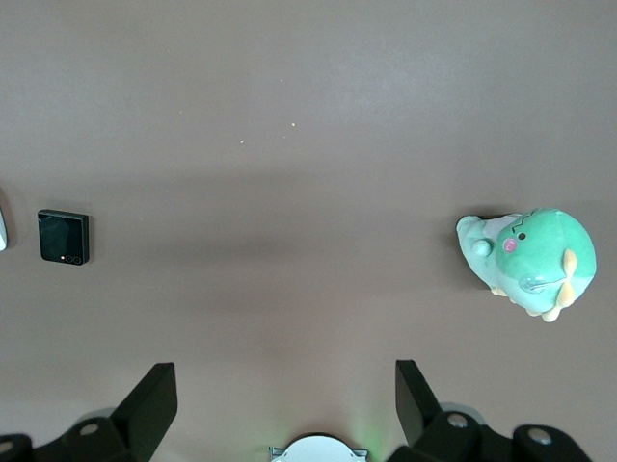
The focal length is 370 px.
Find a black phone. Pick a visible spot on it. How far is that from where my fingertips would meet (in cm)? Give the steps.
Where the fingertips would meet: pixel (286, 368), depth ≈ 16.4 cm
Black phone: pixel (63, 230), depth ≈ 58.5 cm
Ahead = object depth − fingertip depth = 58.5 − 16.4 = 42.1 cm
Right of the fingertips ≈ -38.1 cm
Down from the fingertips ≈ -6.3 cm
Total distance = √(ahead² + right² + down²) = √(42.1² + (-38.1)² + (-6.3)²) = 57.1 cm
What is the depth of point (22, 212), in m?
0.595
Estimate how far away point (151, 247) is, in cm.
60.4
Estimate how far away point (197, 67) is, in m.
0.524
